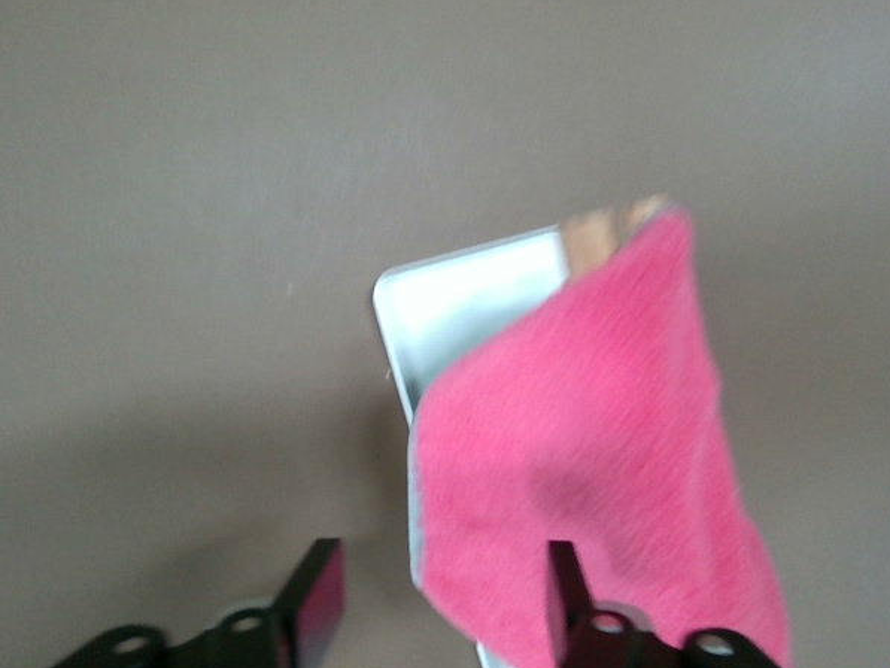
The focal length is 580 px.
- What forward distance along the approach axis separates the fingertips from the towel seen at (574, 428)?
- Around 2.8 cm to go.
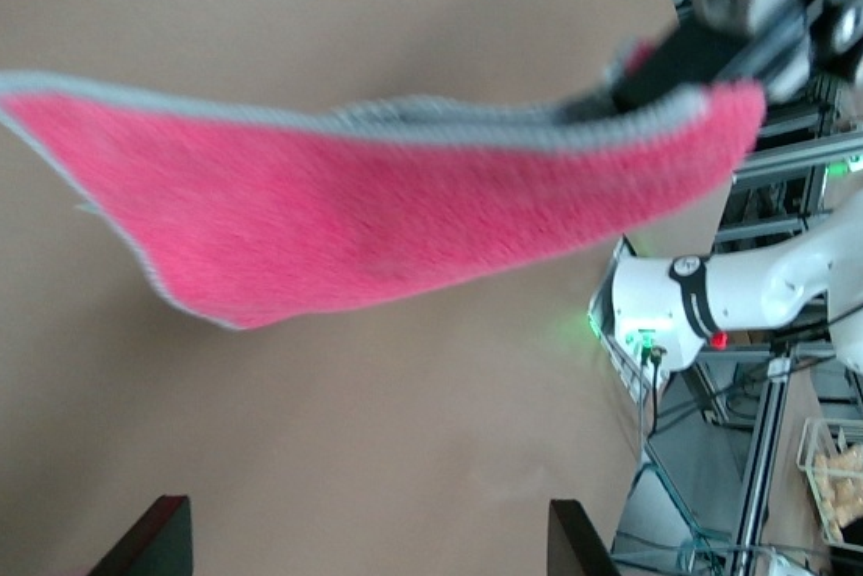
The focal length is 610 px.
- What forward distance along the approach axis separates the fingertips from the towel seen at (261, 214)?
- Around 10.4 cm to go.
